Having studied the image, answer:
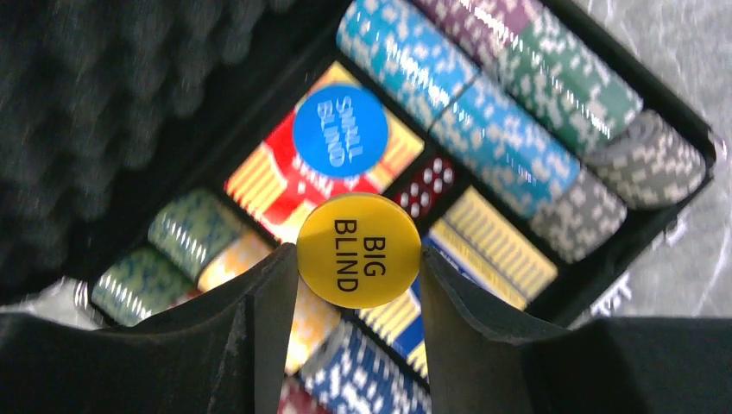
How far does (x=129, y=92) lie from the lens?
0.501 ft

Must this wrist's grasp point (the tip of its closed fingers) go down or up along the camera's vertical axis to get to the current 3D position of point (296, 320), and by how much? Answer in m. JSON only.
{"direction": "down", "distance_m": 0.039}

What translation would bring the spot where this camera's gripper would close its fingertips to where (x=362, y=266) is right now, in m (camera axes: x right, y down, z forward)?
(0.001, 0.006, 0.000)

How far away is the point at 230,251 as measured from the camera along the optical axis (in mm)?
190

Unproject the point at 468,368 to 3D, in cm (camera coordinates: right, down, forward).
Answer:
(1.6, 2.8, 6.4)

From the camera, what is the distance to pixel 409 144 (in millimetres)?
200

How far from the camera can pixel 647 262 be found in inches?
8.80

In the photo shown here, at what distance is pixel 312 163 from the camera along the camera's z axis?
19.9 cm

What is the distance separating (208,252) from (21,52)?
0.108 metres

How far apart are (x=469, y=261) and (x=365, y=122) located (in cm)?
9.2

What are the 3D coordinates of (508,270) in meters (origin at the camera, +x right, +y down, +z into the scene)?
(0.072, 0.035, 0.199)

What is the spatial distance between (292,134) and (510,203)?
4.75 inches

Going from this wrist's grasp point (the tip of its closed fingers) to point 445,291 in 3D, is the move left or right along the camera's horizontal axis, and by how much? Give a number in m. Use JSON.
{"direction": "right", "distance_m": 0.024}

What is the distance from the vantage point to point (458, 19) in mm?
184

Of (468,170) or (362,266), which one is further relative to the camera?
(468,170)

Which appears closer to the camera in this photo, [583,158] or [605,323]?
[605,323]

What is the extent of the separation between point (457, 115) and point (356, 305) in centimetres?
10.1

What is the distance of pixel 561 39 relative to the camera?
177 mm

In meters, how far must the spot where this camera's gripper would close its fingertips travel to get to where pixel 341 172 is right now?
0.062

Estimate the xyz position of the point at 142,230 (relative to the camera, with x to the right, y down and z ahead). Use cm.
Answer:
(-12.0, 1.3, 19.3)

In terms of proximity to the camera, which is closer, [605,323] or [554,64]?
[605,323]

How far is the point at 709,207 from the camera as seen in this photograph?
221mm

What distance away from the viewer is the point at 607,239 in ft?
0.598

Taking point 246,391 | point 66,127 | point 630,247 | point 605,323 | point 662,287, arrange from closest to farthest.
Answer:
point 605,323 → point 246,391 → point 66,127 → point 630,247 → point 662,287

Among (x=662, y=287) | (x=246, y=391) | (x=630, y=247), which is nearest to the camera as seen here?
(x=246, y=391)

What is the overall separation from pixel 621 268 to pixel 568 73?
0.334 feet

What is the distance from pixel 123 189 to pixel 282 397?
0.133 meters
